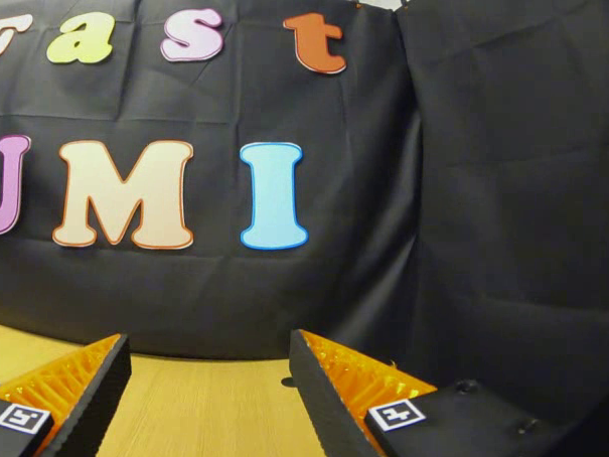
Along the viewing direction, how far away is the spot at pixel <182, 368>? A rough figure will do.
about 27 inches
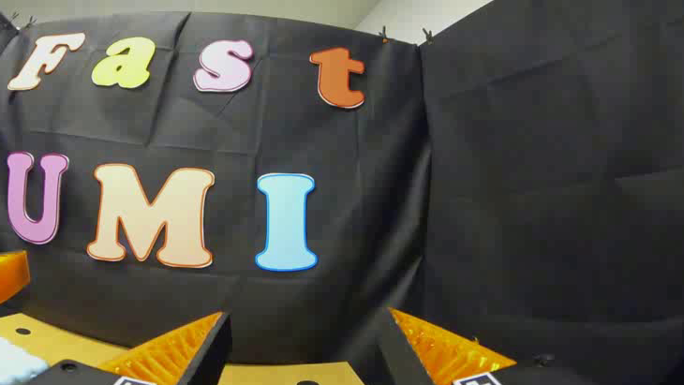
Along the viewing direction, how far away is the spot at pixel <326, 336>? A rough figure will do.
about 31 inches
